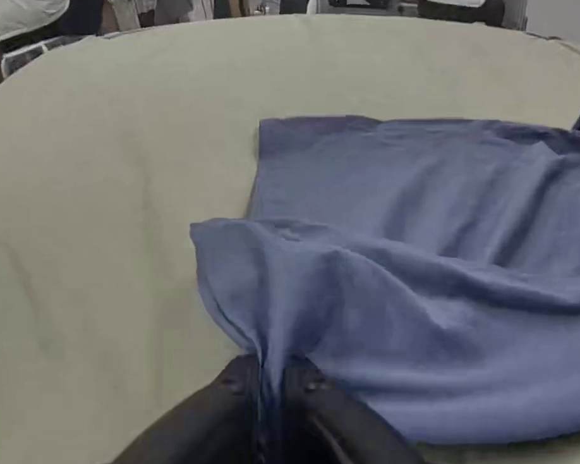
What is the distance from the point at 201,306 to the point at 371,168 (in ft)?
0.575

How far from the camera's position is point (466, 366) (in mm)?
167

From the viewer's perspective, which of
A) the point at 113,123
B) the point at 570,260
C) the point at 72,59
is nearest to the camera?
the point at 570,260

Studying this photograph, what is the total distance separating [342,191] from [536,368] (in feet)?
0.604

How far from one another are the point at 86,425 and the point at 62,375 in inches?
1.60

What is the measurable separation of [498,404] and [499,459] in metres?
0.036

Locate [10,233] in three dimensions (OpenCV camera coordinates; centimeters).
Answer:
(-27.7, 0.6, 28.7)

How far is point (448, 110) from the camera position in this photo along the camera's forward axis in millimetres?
428

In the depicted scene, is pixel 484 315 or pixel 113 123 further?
pixel 113 123

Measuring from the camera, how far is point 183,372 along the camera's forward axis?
0.658 ft

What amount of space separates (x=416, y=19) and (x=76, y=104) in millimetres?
844

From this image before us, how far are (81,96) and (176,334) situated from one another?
20.43 inches

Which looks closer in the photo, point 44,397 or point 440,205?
point 44,397

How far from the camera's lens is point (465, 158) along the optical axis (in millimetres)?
291

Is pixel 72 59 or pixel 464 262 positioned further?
pixel 72 59

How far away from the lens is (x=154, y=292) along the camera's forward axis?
0.795 feet

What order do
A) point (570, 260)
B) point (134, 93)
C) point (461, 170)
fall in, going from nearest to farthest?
1. point (570, 260)
2. point (461, 170)
3. point (134, 93)

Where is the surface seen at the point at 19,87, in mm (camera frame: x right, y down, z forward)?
(-633, -332, 637)

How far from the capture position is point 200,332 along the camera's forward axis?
0.220 m

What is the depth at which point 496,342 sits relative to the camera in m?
0.175

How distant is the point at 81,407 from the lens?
0.179 metres

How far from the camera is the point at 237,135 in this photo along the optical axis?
39.1 centimetres

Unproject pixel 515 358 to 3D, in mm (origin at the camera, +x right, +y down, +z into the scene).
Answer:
(125, 71, 168)
